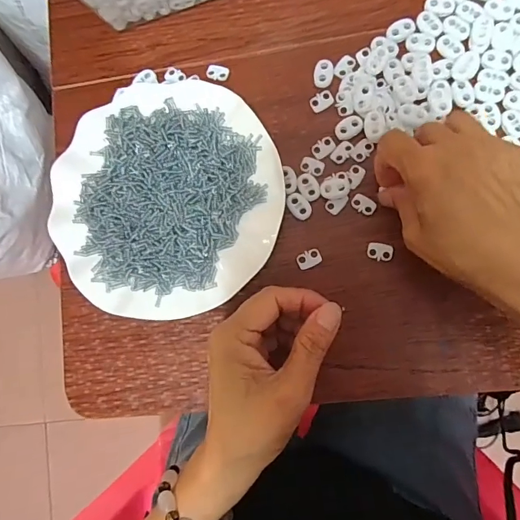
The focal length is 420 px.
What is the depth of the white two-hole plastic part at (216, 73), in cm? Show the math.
Endpoints: (205, 73), (229, 73)
Physical span ≈ 2.0 cm
Apparent span = 229 - 205 = 24 px
Depth = focal length * physical span / apparent span = 420 * 2.0 / 24 = 35.0 cm
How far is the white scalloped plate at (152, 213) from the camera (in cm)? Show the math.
Endpoints: (166, 83), (166, 320)
Physical span ≈ 19.1 cm
Apparent span = 320 - 83 = 237 px
Depth = focal length * physical span / apparent span = 420 * 19.1 / 237 = 33.8 cm
